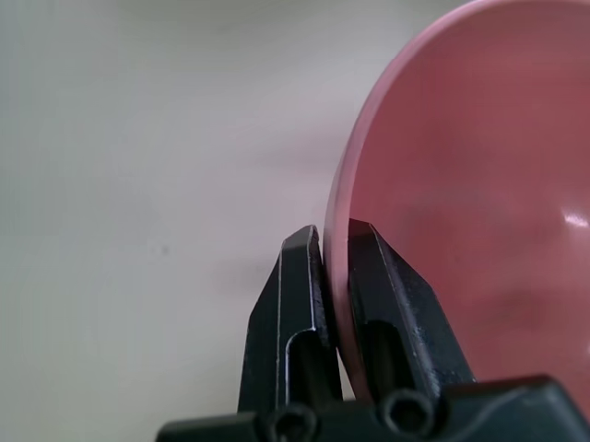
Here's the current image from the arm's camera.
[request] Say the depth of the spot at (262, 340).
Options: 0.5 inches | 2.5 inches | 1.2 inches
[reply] 2.5 inches
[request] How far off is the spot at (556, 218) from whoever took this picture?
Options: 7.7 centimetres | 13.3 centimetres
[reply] 13.3 centimetres
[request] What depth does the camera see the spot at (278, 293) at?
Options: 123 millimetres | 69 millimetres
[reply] 69 millimetres
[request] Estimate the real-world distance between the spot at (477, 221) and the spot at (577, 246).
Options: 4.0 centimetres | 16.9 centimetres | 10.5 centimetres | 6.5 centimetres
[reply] 4.0 centimetres
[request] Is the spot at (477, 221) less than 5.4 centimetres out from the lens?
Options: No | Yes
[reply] No
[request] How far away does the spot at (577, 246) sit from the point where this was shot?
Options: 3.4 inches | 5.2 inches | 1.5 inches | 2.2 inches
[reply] 5.2 inches
